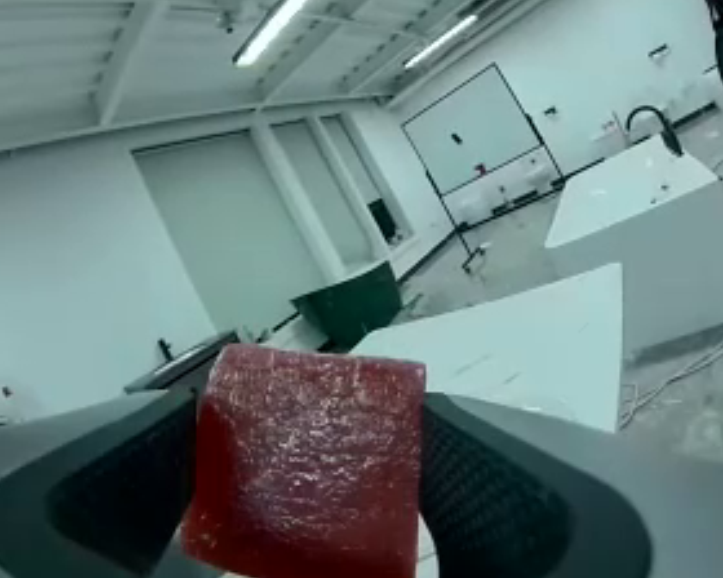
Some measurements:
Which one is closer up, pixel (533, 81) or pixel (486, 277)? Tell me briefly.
Depth-wise, of pixel (533, 81) and pixel (486, 277), the nearer is pixel (486, 277).
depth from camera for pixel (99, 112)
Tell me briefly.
In this image, the depth of pixel (99, 112) is roughly 2.51 m.
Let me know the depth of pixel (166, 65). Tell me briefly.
In camera coordinates, pixel (166, 65) has a depth of 2.59 m.
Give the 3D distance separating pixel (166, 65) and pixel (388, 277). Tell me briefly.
The actual distance between pixel (166, 65) and pixel (388, 277) is close to 2.79 m.
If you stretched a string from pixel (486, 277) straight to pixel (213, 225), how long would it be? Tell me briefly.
Pixel (486, 277) and pixel (213, 225) sit about 2.68 m from each other.
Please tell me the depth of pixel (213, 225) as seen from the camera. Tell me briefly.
From the lens, pixel (213, 225) is about 3.61 m away.
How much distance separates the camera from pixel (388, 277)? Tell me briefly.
In camera coordinates, pixel (388, 277) has a depth of 3.82 m.
